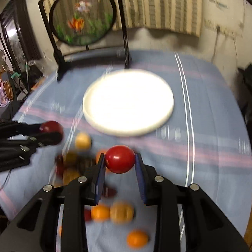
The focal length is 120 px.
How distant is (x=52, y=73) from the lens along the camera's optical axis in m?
0.54

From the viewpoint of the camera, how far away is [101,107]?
339 mm

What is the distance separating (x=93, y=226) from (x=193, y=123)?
0.33 metres

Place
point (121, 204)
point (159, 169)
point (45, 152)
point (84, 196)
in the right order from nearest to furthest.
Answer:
1. point (84, 196)
2. point (121, 204)
3. point (159, 169)
4. point (45, 152)

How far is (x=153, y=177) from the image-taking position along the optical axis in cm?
7.9

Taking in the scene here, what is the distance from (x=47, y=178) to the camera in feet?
0.75

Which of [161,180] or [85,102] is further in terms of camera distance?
[85,102]

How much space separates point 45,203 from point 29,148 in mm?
83

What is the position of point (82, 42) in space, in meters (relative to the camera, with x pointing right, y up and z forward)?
(-0.184, 0.361, 0.391)

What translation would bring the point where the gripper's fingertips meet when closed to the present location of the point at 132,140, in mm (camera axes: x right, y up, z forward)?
(20, 3, 146)

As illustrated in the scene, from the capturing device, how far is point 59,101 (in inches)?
15.15

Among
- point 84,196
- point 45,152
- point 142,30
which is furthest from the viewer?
point 142,30

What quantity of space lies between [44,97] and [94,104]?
27.1cm

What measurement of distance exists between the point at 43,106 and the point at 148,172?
0.47 metres

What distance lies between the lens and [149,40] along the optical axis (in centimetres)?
85.4

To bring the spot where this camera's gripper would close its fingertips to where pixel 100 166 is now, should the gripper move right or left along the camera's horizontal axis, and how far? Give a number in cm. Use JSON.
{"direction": "left", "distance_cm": 1.8}

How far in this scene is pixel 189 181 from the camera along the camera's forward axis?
0.20 metres

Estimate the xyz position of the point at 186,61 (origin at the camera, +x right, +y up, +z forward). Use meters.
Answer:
(0.285, 0.303, 0.447)

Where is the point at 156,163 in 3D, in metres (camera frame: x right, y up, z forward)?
(0.064, -0.080, 0.236)

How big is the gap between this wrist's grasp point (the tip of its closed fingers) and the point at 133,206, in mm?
134

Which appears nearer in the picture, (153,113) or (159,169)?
(159,169)

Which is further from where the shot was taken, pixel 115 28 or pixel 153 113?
pixel 115 28

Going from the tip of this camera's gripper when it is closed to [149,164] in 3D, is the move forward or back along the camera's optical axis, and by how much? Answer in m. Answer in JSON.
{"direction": "forward", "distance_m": 0.108}

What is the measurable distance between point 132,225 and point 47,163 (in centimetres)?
25.4

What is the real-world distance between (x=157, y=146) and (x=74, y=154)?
188 millimetres

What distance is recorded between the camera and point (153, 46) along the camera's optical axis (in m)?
0.90

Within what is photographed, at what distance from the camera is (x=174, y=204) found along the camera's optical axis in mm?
51
